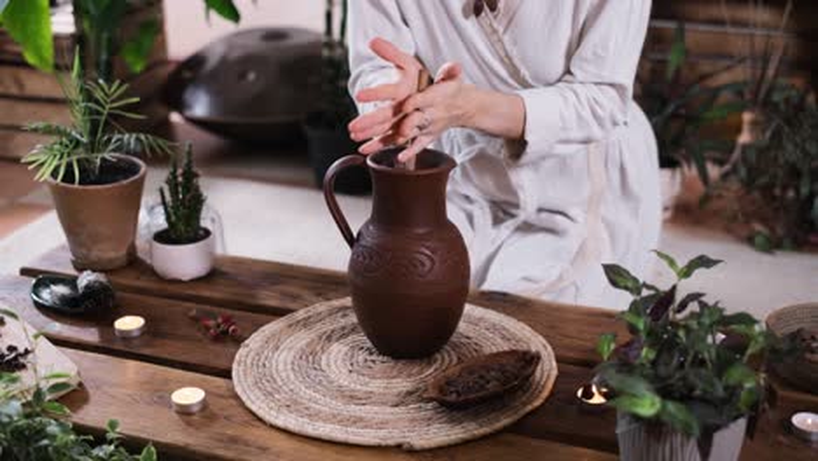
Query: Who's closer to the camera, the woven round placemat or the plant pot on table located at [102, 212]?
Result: the woven round placemat
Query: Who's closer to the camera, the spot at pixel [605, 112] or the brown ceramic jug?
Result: the brown ceramic jug
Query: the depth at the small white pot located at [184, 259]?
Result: 2.23 metres
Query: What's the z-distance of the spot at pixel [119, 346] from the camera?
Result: 2.05 metres
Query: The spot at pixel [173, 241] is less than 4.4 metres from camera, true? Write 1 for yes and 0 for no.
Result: 1
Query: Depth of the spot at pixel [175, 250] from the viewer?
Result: 2.22 metres
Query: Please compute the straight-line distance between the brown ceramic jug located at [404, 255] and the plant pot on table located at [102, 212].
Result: 0.52 metres
